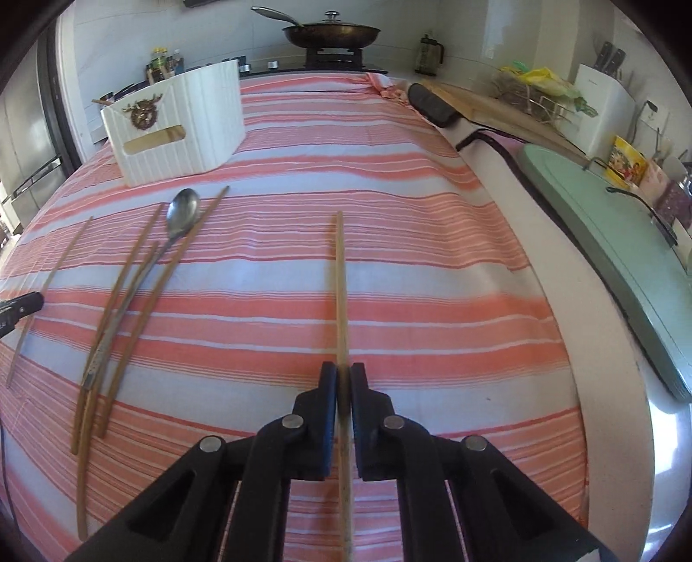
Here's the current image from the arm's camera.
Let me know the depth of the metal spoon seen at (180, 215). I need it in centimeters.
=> 18.1 centimeters
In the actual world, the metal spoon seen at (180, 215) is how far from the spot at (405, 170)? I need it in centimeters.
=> 21.2 centimeters
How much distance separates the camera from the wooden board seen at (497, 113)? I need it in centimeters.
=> 23.6 centimeters
